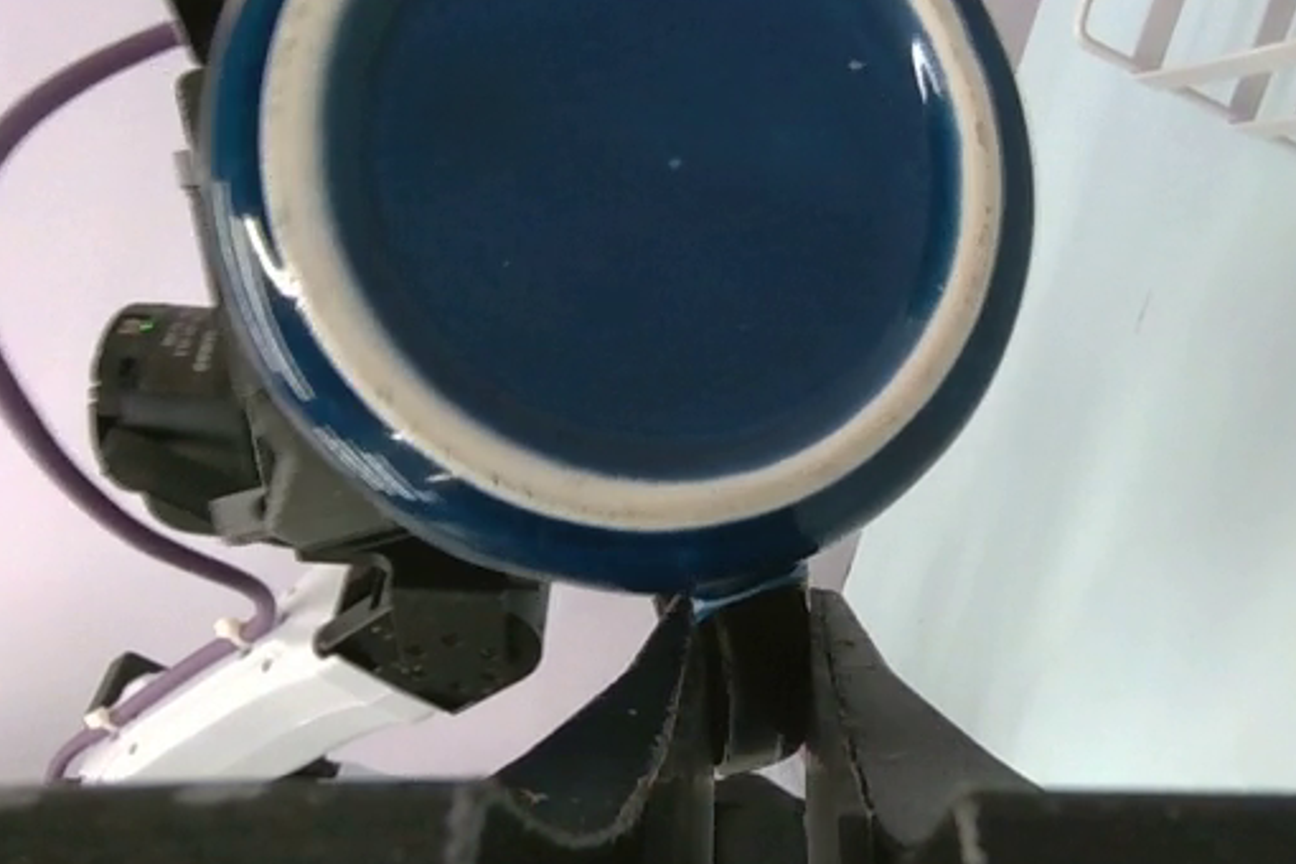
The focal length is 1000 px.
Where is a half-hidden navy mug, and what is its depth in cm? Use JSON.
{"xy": [621, 186], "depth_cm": 10.9}
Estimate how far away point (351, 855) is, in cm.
3.3
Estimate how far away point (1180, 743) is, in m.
0.428
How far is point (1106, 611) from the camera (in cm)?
49.7
